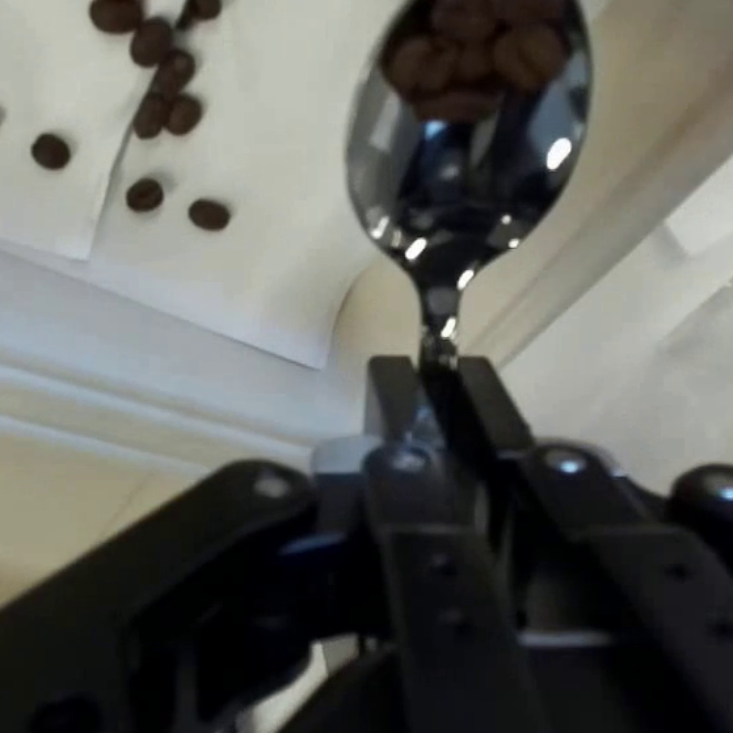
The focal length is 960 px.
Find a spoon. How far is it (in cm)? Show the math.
Pixel: (468, 140)
Opposite edges: (361, 85), (553, 203)
Size in the image = sqrt((553 - 361)**2 + (203 - 85)**2) = 225 px
Real size ~ 3.6 cm
Depth = focal length * real size / size in the image = 960 * 3.6 / 225 = 15.4 cm
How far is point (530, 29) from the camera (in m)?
0.140
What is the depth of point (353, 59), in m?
0.209
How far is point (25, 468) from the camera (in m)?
0.283
